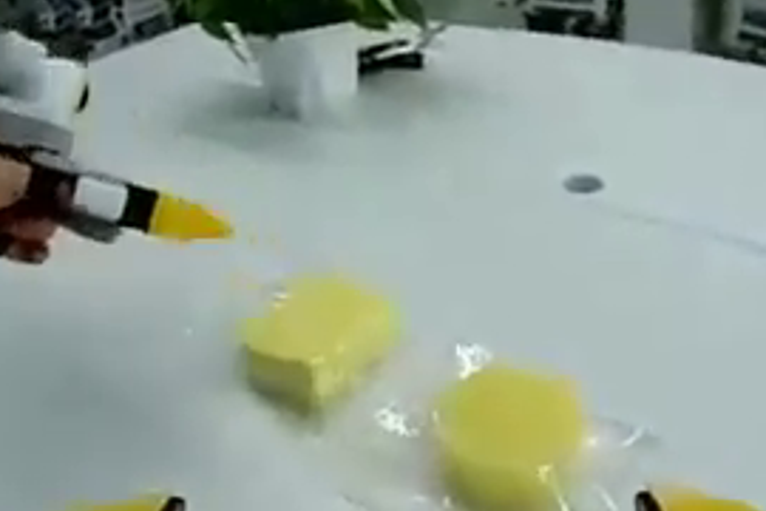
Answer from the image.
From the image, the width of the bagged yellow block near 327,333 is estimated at 10 centimetres.
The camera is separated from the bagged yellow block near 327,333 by 37 centimetres.
